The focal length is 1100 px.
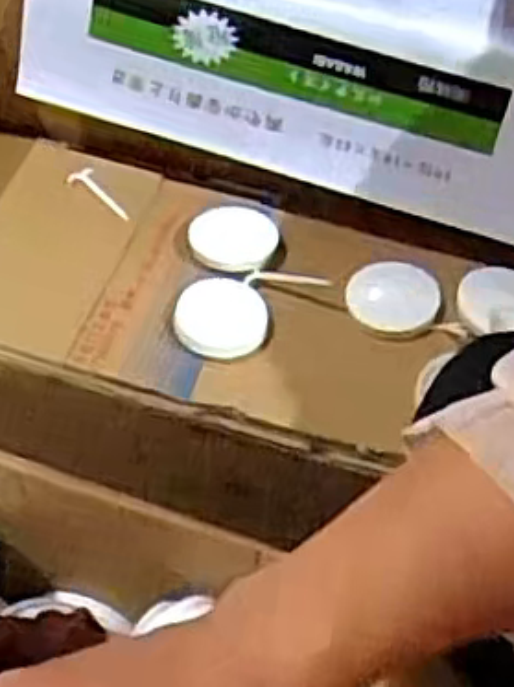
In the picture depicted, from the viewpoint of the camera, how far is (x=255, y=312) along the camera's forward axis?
1.095 m

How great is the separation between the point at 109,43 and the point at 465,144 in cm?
37.1

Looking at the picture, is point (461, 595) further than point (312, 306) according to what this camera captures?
No

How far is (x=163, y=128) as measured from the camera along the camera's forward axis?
1132 millimetres

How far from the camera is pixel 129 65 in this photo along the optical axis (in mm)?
1100

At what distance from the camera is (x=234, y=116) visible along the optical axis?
3.607 ft

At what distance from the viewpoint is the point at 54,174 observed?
121.6 cm

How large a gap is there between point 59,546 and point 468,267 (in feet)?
2.043

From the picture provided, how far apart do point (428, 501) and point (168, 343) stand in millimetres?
710

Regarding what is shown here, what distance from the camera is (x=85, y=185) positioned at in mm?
1224

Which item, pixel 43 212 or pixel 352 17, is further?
pixel 43 212

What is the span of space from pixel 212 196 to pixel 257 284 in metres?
0.164

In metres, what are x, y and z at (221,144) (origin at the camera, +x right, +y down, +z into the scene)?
(-0.036, -0.206, 1.123)

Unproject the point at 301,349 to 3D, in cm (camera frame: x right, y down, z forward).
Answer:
(4.3, 0.5, 108.0)

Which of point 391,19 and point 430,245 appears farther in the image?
point 430,245

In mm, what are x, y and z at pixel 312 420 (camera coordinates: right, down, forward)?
(52, 72, 1049)

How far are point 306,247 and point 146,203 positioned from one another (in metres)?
0.199

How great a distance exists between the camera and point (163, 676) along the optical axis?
13.30 inches

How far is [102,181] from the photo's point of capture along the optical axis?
1.230 metres

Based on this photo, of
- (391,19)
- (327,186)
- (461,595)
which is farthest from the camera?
(327,186)

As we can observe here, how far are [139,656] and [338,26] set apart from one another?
80.5 cm

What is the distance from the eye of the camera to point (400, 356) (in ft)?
3.492

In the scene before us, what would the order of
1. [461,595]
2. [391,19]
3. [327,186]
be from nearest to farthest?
1. [461,595]
2. [391,19]
3. [327,186]
